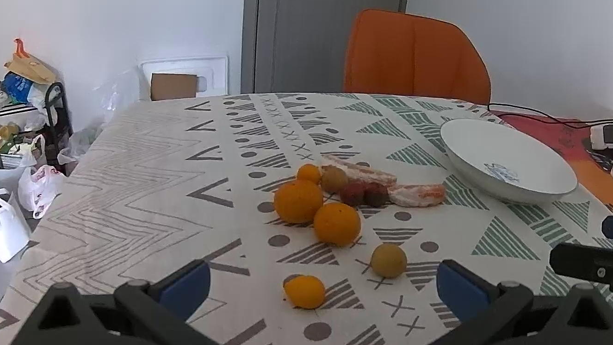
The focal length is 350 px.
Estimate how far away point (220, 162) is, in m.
0.375
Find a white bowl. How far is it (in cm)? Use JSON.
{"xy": [499, 159], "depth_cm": 45.7}
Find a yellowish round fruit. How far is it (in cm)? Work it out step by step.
Position in the image: (304, 291)
Edge pixels: (285, 292), (325, 292)
Apparent span = 325 - 285 = 40 px
True span ≈ 2.7 cm
Distance = focal length × true span / apparent span = 350 × 2.7 / 40 = 23.6 cm
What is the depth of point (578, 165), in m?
0.522
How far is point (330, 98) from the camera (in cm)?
59.9
